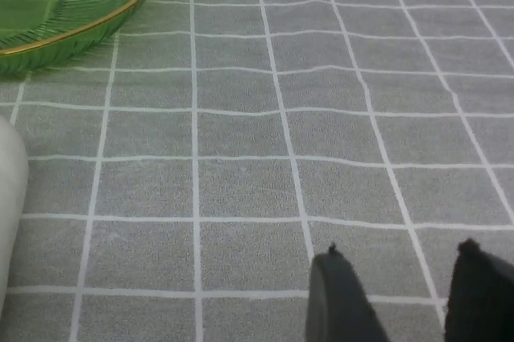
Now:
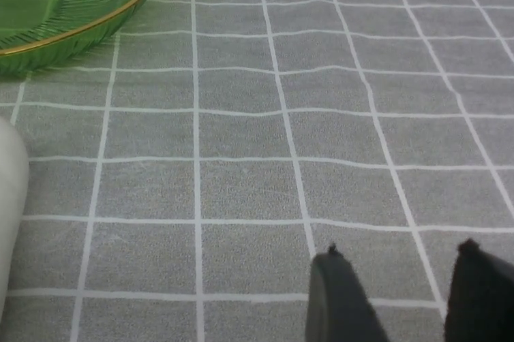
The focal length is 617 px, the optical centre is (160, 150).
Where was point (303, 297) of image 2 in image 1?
[300, 294]
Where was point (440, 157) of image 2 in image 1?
[436, 156]
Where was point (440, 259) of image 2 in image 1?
[436, 256]
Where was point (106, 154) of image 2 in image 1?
[105, 153]
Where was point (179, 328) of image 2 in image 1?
[178, 325]
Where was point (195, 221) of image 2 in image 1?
[193, 219]
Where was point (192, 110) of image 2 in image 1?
[191, 110]
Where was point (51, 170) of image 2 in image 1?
[51, 169]
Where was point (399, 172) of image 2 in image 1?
[396, 170]
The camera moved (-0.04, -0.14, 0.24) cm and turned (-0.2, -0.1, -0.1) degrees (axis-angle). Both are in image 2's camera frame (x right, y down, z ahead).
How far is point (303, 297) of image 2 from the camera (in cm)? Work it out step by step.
Same point in image 1: (300, 294)
Lens distortion: small
Without the rotation = (300, 294) rotated by (0.2, 0.1, 0.1) degrees = (301, 292)
Disparity in y = 292 − 297 = -5 px, too small to triangulate
Estimated depth ≈ 24.6 cm
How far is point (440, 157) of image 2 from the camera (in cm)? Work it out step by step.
Same point in image 1: (436, 156)
Lens distortion: small
Without the rotation = (436, 156) rotated by (0.2, 0.1, 0.1) degrees = (437, 154)
Disparity in x = 437 − 440 = -3 px, too small to triangulate
Estimated depth ≈ 30.1 cm
